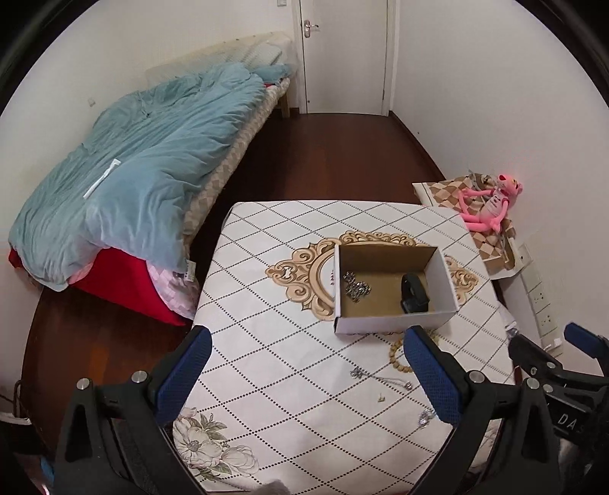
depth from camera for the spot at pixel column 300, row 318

The image puts the spot at pixel column 300, row 318 at a depth of 36.5 cm.

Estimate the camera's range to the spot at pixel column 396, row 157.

The spot at pixel column 396, row 157 has a depth from the camera of 151.1 cm.

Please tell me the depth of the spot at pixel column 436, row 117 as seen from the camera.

The distance between the lens and the spot at pixel column 436, row 117 is 116.1 cm.

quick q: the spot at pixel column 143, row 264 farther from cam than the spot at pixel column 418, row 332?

Yes

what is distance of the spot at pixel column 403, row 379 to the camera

As far as I can tell, the spot at pixel column 403, row 379 is 29.2 cm from the camera.

